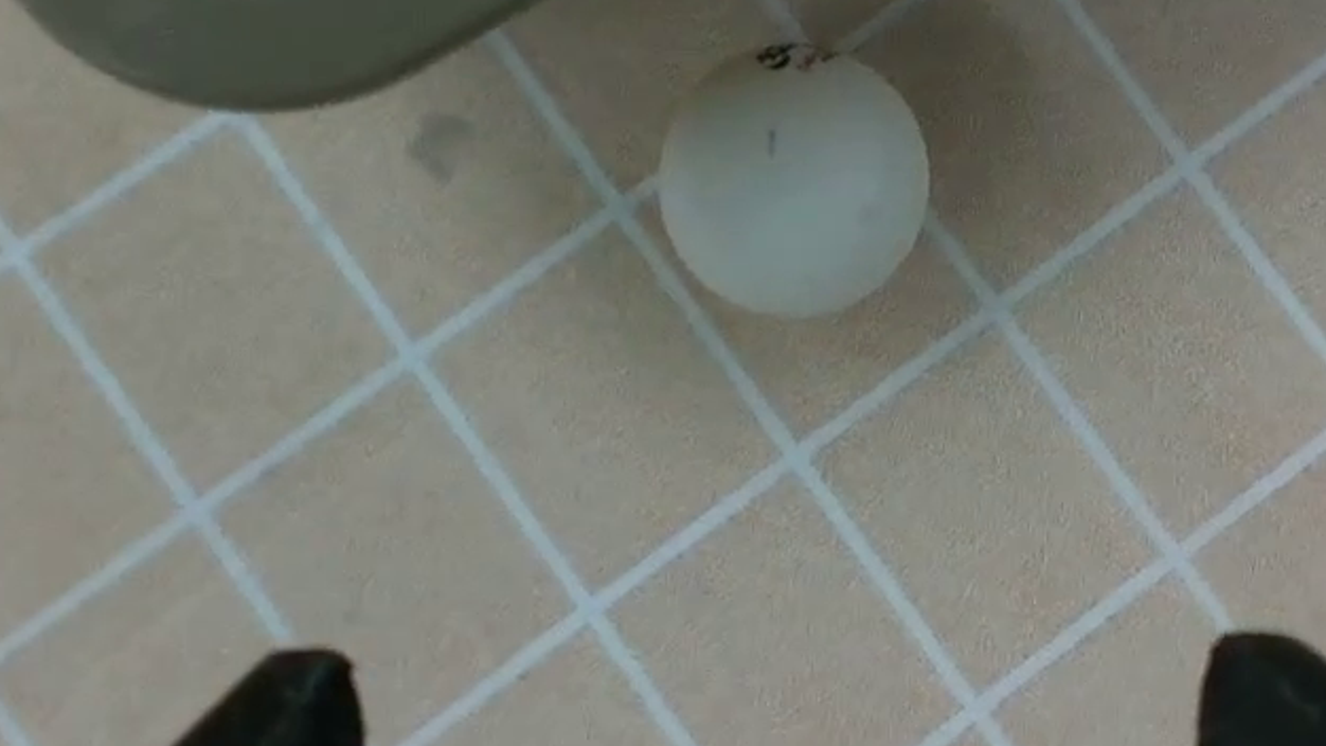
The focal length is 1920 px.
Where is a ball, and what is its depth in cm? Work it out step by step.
Position in the image: (791, 187)
Opposite edges: (663, 145), (922, 219)
Size in the image = √((922 − 663)² + (219 − 145)²) = 269 px
True size ≈ 3.9 cm
Depth = focal length × true size ÷ size in the image = 1920 × 3.9 ÷ 269 = 27.8 cm
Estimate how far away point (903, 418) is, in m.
0.305
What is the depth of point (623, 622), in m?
0.299
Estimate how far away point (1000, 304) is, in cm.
30.8
